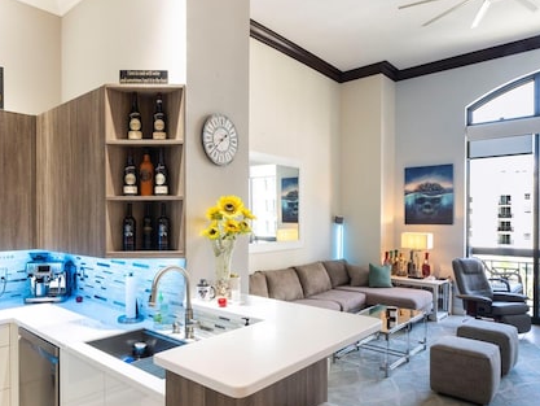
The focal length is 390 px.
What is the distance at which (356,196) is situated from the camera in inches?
260

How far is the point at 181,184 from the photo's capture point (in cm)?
223

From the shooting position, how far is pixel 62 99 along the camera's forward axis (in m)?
3.25

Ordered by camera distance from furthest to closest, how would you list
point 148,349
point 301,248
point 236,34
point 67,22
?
1. point 301,248
2. point 67,22
3. point 236,34
4. point 148,349

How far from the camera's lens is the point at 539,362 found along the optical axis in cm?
437

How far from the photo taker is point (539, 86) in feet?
19.6

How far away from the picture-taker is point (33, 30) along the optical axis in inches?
122

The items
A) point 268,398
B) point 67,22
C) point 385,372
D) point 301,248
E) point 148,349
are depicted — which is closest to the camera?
point 268,398

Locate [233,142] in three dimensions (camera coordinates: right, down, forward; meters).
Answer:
(-0.25, -0.40, 2.55)

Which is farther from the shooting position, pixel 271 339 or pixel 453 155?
pixel 453 155

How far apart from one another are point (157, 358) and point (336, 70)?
6.10m

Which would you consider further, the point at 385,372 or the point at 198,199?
the point at 385,372

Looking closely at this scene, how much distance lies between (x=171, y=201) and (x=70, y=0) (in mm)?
2142

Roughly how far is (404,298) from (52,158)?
4457 mm

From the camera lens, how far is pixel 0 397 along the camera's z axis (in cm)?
228

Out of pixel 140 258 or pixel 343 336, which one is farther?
pixel 140 258

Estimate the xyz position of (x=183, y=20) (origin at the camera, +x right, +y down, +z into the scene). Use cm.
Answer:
(-53, -108, 230)

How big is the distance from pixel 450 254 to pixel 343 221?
5.49 ft

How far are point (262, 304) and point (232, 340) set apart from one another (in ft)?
2.15

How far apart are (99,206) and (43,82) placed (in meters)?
1.74

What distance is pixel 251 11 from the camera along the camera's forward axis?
15.1 ft

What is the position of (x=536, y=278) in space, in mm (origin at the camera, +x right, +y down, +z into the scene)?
(3744, 1086, 5941)

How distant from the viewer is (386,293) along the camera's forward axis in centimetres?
543
